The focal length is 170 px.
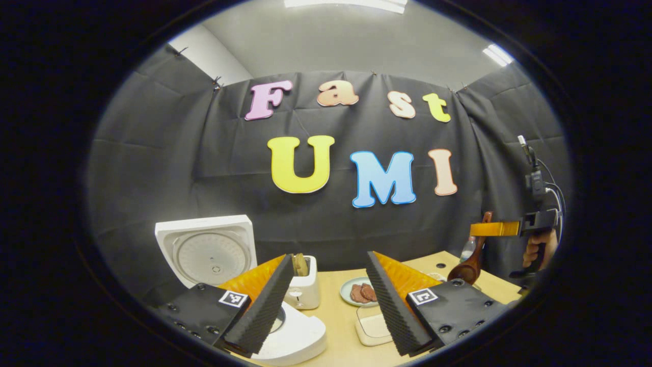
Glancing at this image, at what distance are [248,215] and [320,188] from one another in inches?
16.70

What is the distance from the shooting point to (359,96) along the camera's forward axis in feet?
2.73

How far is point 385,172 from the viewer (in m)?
0.81

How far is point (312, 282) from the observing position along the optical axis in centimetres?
44.3

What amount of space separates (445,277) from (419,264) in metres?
0.21

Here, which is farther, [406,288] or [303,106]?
[303,106]

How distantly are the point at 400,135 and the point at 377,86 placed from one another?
424mm

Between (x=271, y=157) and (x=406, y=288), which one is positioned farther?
(x=271, y=157)

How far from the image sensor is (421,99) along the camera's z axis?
2.695 ft

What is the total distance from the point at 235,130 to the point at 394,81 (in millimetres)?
1103

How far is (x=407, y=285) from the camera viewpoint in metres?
0.08

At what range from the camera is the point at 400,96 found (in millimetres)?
827

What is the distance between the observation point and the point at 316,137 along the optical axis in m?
0.82

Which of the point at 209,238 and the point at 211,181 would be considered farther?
the point at 211,181

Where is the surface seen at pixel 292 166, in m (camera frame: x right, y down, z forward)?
(-0.179, -0.112, 0.813)

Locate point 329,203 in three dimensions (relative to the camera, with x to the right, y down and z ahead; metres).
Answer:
(0.011, 0.097, 0.809)

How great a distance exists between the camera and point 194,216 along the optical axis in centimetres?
71.2
